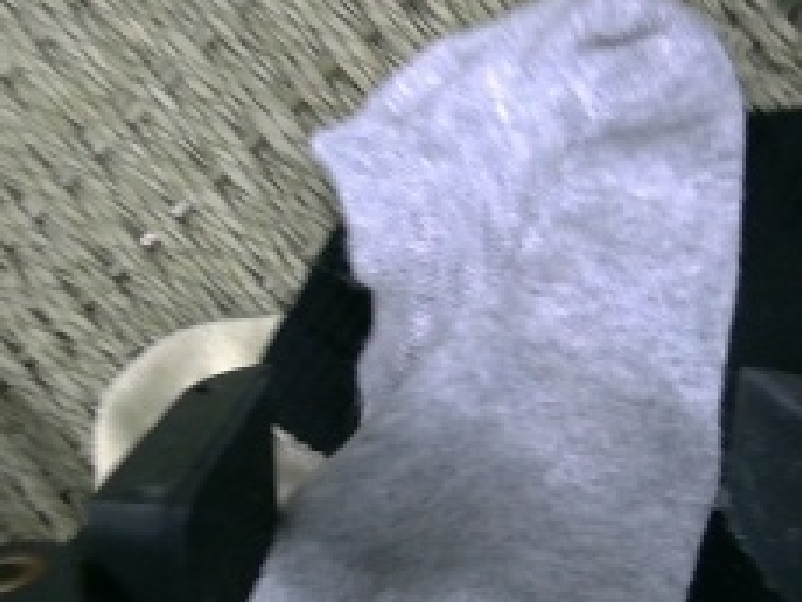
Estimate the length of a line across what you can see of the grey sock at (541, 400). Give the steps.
Actual size ≈ 5.6 cm
Opposite edges: (361, 375), (714, 425)
Size in the image = √((714 − 361)² + (425 − 375)²) = 357 px
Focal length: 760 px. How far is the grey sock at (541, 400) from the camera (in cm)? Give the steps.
Distance from the camera = focal length × actual size ÷ size in the image = 760 × 5.6 ÷ 357 = 11.9 cm
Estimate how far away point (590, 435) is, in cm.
11.5
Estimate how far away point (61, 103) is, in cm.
15.7
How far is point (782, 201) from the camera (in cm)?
12.0
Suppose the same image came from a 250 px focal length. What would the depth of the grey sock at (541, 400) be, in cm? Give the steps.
Distance from the camera = focal length × actual size ÷ size in the image = 250 × 5.6 ÷ 357 = 3.9 cm
